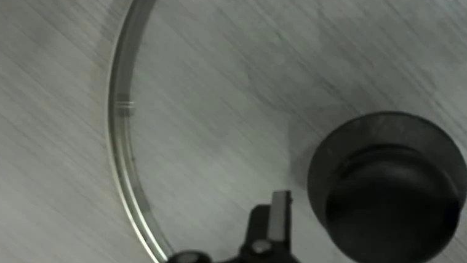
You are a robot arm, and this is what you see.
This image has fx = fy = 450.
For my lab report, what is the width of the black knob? 5.9 cm
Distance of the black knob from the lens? 15.4 cm
